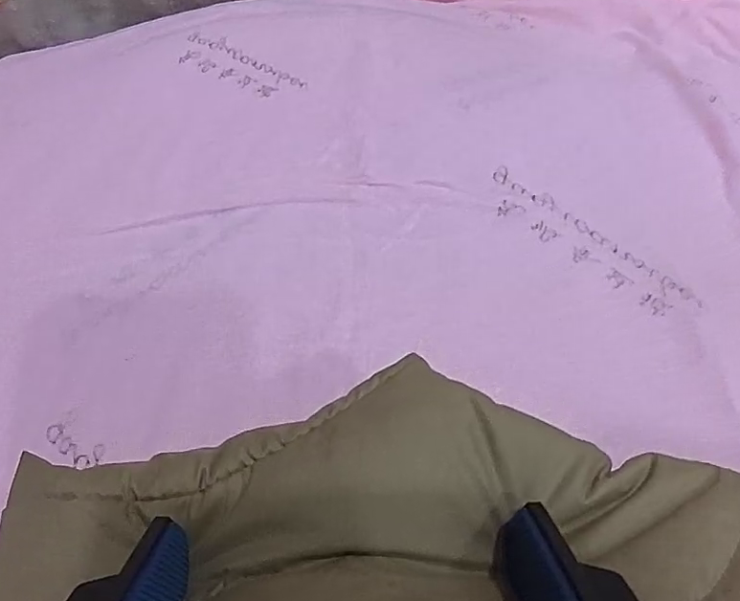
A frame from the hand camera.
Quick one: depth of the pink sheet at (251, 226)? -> 10.0 inches.
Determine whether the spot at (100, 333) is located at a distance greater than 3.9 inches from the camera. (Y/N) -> Y.
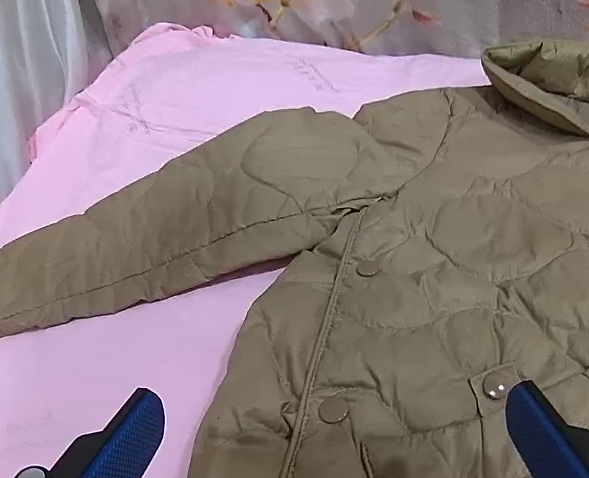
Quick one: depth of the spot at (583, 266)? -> 7.7 inches.
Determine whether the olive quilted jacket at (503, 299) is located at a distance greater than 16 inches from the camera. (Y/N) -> N.
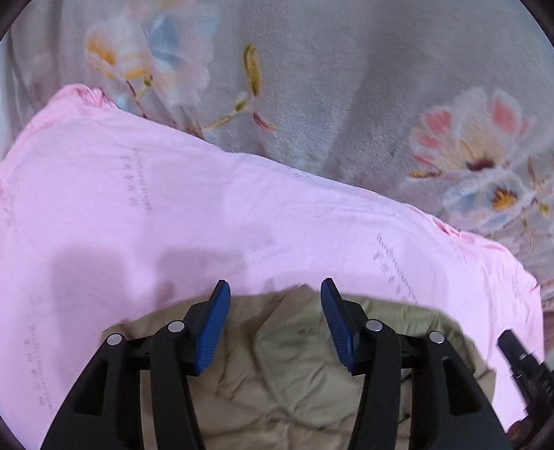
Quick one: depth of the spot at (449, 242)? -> 12.8 inches.
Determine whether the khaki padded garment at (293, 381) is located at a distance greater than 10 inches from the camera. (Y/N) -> N.
